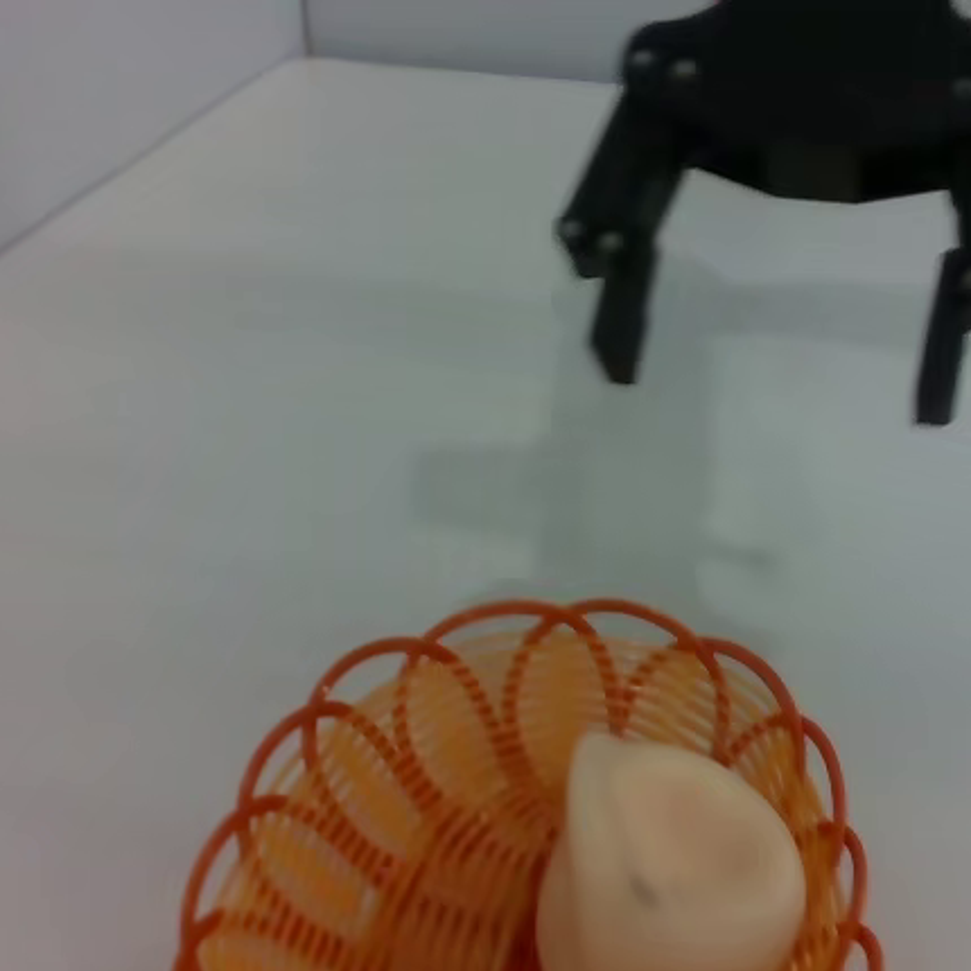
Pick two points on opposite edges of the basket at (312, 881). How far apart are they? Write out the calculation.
Actual size ≈ 16.9 cm
Opposite edges: (208, 842), (859, 842)
Size in the image = 859 − 208 = 651 px
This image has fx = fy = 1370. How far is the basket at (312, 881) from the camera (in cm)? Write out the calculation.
Distance = focal length × actual size / size in the image = 1370 × 16.9 / 651 = 35.6 cm
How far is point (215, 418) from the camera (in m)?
0.541
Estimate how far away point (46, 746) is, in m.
0.400
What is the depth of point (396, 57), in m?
0.903
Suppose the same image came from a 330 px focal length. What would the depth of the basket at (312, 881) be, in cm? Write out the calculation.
Distance = focal length × actual size / size in the image = 330 × 16.9 / 651 = 8.6 cm
